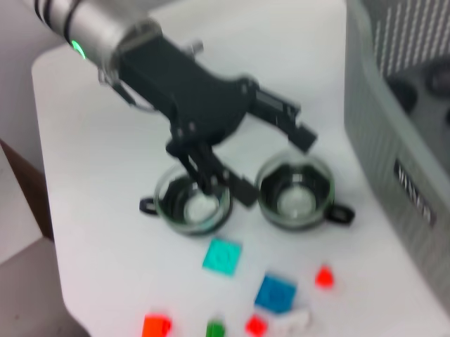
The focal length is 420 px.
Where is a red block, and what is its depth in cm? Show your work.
Location: (157, 324)
Edge pixels: (143, 326), (171, 326)
Span in pixels = 171 - 143 = 28 px
True span: about 2.5 cm
Depth = focal length * true span / span in pixels = 420 * 2.5 / 28 = 37.5 cm
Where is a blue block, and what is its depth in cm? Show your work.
Location: (277, 291)
Edge pixels: (260, 288), (292, 301)
Span in pixels = sqrt((292 - 260)^2 + (301 - 288)^2) = 35 px
True span: about 3.1 cm
Depth = focal length * true span / span in pixels = 420 * 3.1 / 35 = 37.2 cm
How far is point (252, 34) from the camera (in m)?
0.57
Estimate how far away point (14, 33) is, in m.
0.64
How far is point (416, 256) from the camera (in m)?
0.36
